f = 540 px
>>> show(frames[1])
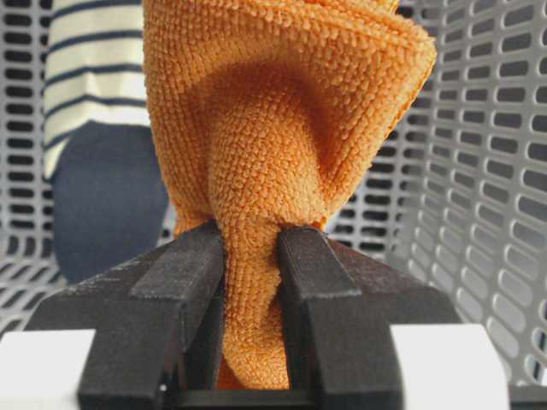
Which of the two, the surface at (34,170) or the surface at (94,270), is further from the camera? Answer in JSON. {"value": "surface at (34,170)"}
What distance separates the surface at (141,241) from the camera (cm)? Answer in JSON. {"value_cm": 34.2}
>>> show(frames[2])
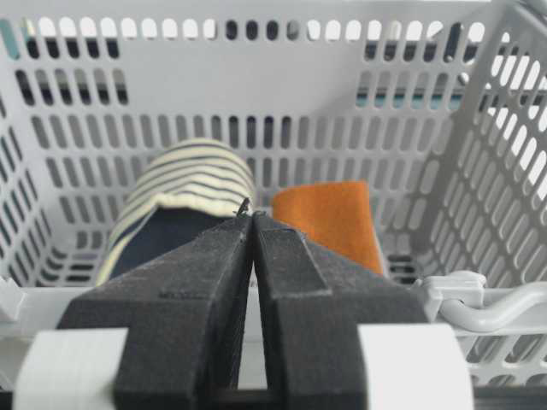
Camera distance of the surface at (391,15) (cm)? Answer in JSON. {"value_cm": 43.2}
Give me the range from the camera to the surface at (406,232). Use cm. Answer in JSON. {"value_cm": 58.2}
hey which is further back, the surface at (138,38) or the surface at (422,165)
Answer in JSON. {"value": "surface at (422,165)"}
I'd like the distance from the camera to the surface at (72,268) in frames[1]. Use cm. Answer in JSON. {"value_cm": 34.7}
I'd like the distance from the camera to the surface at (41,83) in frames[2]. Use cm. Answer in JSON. {"value_cm": 47.6}
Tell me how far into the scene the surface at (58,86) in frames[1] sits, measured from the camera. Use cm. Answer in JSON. {"value_cm": 33.7}
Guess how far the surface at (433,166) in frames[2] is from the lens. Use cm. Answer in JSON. {"value_cm": 54.5}
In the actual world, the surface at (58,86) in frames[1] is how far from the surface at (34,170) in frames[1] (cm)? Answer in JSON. {"value_cm": 8.7}
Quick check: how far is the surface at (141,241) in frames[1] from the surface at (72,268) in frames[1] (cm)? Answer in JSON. {"value_cm": 4.9}
